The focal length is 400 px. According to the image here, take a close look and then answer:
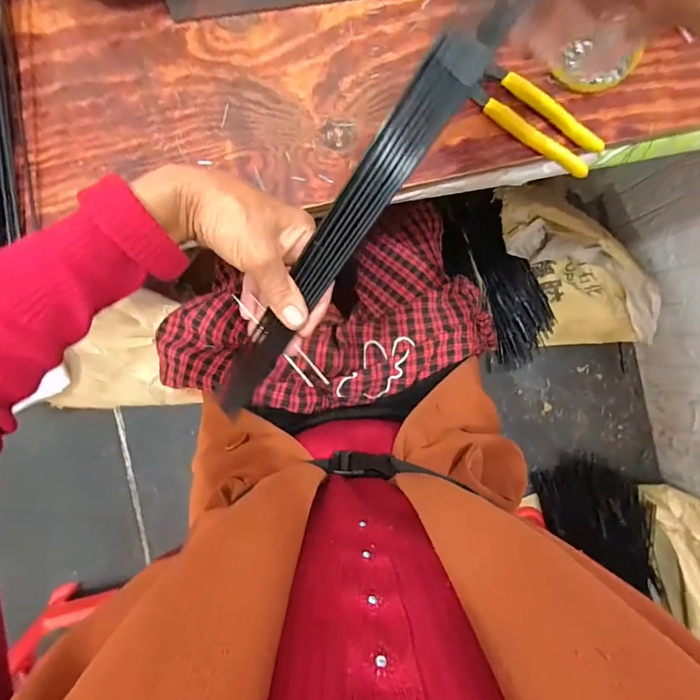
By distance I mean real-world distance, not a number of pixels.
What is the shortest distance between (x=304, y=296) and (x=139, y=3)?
31.5cm

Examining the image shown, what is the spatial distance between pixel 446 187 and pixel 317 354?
0.237 m

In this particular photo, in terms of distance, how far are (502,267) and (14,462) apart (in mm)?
1304

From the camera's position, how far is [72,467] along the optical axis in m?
1.053

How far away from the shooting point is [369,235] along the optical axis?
1.980ft

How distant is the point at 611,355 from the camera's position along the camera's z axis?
1.137m

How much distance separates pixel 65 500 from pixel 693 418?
1584 millimetres

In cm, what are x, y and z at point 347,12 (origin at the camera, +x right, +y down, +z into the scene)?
(-0.3, -30.6, 36.6)

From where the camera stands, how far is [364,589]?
19.1 cm

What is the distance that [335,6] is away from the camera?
36.6cm

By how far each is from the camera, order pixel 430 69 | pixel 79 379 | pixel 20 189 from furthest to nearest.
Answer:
1. pixel 79 379
2. pixel 20 189
3. pixel 430 69

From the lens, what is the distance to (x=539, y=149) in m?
0.362

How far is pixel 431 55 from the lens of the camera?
0.241 m

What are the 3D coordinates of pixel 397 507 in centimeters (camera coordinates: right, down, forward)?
(3.2, 10.6, 27.1)

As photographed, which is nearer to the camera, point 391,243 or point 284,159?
point 284,159

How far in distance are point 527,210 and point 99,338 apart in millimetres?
972

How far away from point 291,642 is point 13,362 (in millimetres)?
218

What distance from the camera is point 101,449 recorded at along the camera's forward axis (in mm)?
1107

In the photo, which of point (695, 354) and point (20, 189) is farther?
point (695, 354)

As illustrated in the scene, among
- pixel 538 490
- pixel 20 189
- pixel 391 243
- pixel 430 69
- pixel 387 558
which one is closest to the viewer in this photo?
pixel 387 558

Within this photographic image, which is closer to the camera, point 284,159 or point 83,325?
point 83,325

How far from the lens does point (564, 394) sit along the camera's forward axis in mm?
1132

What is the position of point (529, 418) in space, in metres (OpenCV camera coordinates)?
(0.499, 0.190, 1.124)
